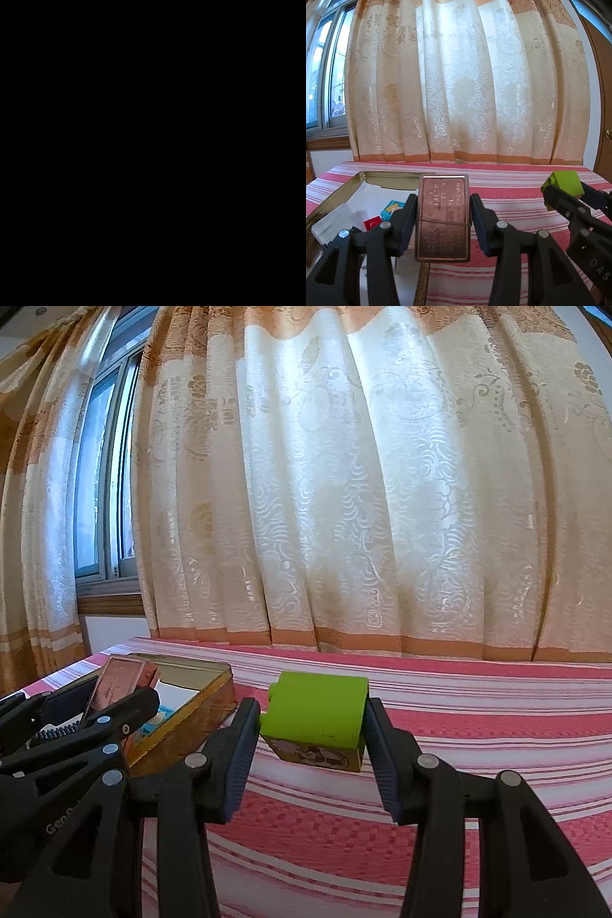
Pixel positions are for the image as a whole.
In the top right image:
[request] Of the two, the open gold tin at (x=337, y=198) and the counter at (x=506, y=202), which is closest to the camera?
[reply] It looks like the open gold tin is nearer.
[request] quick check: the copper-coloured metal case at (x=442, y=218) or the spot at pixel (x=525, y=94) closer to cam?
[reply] The copper-coloured metal case at (x=442, y=218).
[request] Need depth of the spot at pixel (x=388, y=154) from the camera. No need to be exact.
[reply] Its depth is about 496mm.
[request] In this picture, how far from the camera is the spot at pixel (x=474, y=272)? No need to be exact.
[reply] 135mm, roughly.
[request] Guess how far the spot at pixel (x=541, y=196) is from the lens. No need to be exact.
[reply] It's about 314mm away.
